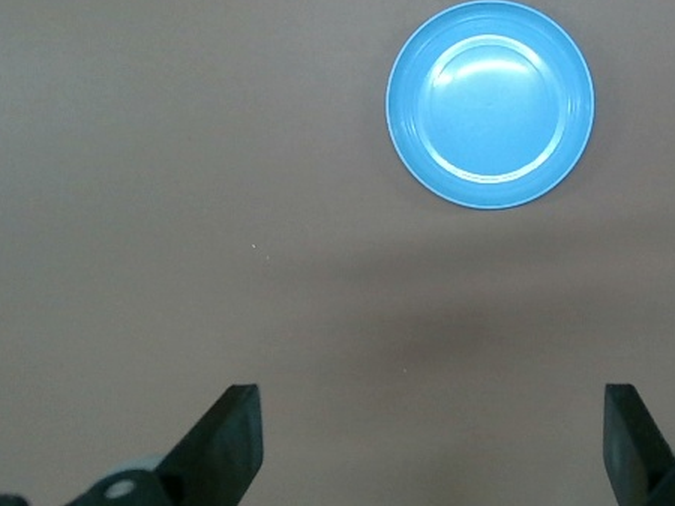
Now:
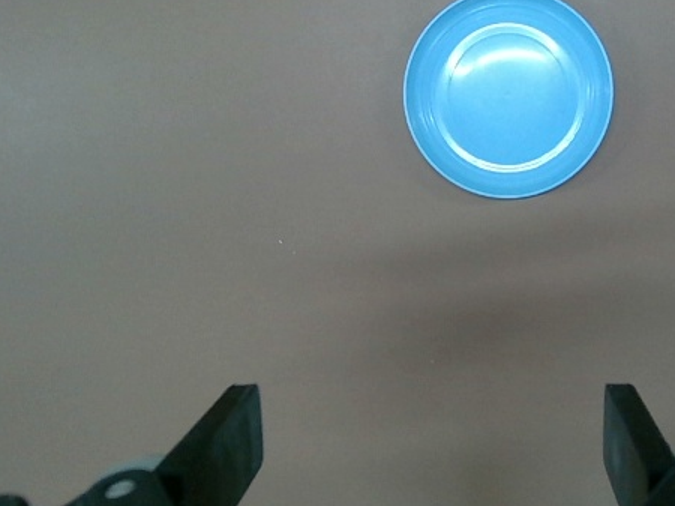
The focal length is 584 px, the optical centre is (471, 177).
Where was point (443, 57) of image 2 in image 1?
[426, 66]
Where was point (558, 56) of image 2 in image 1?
[541, 69]
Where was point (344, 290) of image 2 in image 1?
[318, 296]
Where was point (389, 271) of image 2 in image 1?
[365, 278]
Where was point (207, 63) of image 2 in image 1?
[185, 62]
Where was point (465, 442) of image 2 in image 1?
[436, 451]
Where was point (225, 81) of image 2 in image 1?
[203, 81]
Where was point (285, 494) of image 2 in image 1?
[250, 504]
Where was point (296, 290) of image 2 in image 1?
[268, 295]
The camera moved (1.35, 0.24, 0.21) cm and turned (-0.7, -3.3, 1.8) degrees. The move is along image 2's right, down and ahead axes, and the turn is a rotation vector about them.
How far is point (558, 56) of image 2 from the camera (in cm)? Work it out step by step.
In image 1: (541, 69)
Lens distortion: small
Without the rotation = (541, 69) rotated by (0.7, 3.3, -1.8) degrees = (572, 58)
Shift in x = 572 - 558 = 14 px
Pixels from centre = 572 - 471 = 101 px
Depth = (focal length × move right - pixels from centre × move ahead) / shift = (584 × 1.35 - 101 × 0.21) / 14 = (788.4 - 21.21) / 14 = 767.19 / 14 = 54.8 cm
